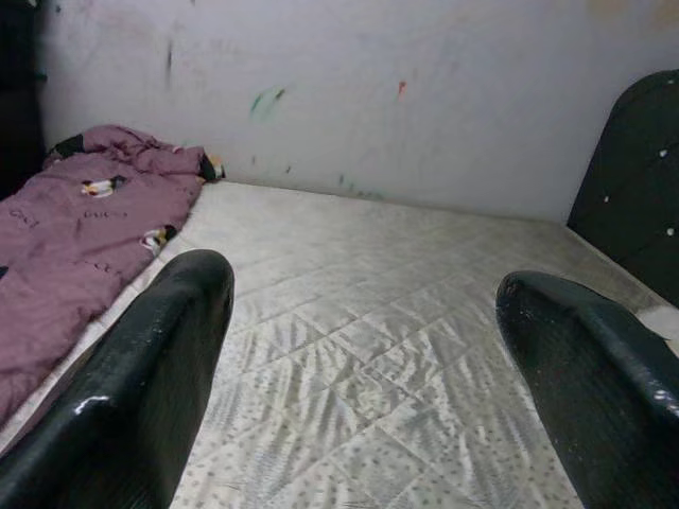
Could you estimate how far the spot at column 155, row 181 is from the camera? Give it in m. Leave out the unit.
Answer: 1.277
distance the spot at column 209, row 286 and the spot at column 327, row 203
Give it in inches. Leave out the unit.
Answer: 54.1
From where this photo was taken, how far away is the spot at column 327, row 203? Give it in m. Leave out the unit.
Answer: 1.449
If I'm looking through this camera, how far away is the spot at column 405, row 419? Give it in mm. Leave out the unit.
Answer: 656
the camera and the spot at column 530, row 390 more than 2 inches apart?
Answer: Yes.
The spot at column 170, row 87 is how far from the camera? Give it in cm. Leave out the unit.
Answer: 138.1
